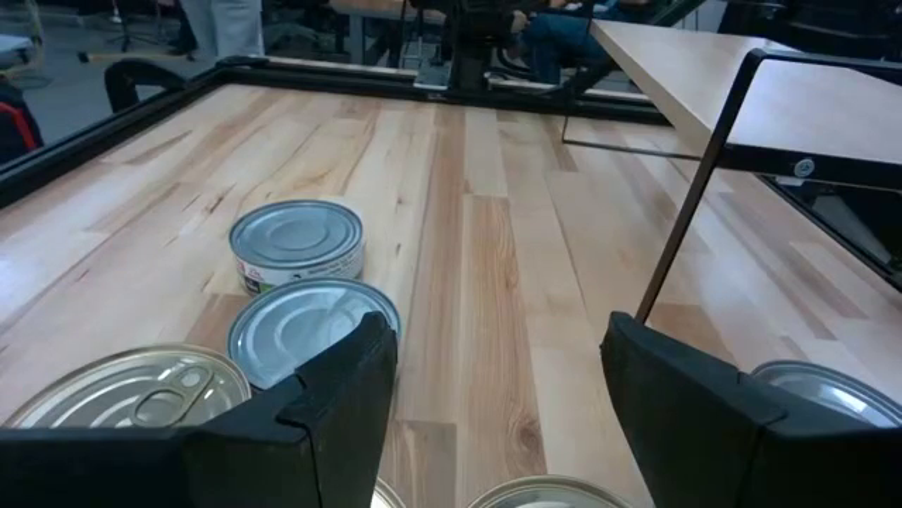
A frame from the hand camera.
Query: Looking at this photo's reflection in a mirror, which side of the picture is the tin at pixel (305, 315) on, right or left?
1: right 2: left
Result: 1
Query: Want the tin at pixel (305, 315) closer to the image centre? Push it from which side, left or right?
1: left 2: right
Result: 1
